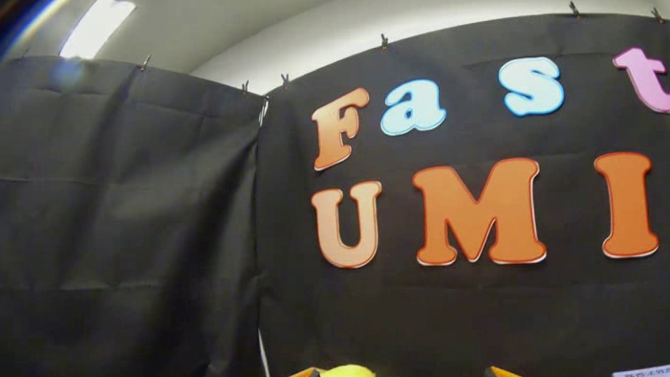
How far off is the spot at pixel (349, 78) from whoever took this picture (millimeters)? about 1319 mm
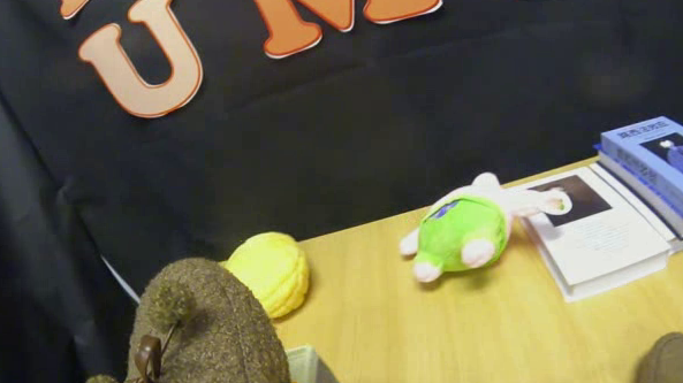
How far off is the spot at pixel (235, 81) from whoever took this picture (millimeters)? about 741 mm
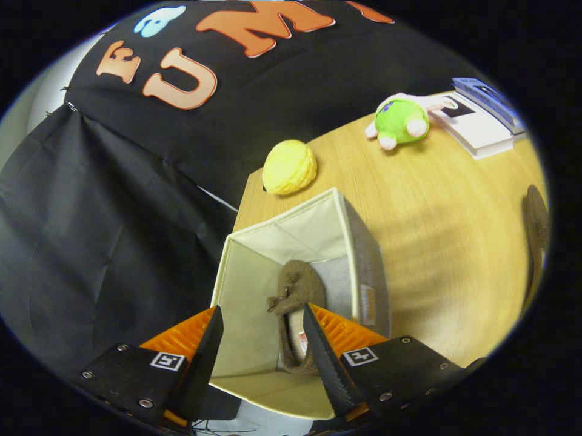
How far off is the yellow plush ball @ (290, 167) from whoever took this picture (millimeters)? about 463 mm
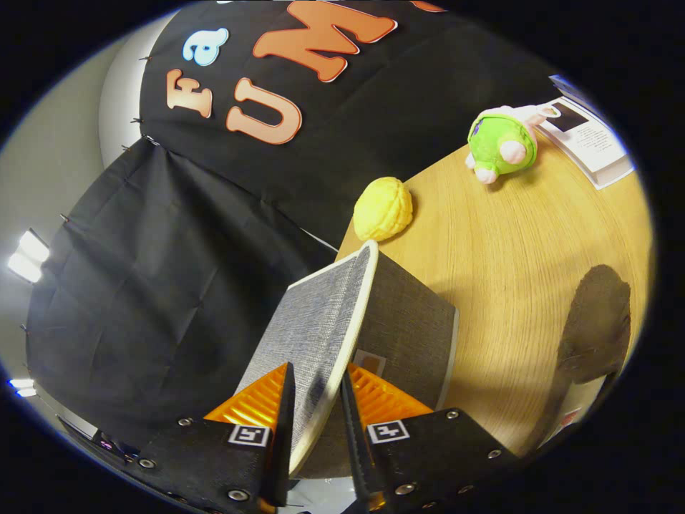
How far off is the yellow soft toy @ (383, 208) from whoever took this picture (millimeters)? about 493 mm
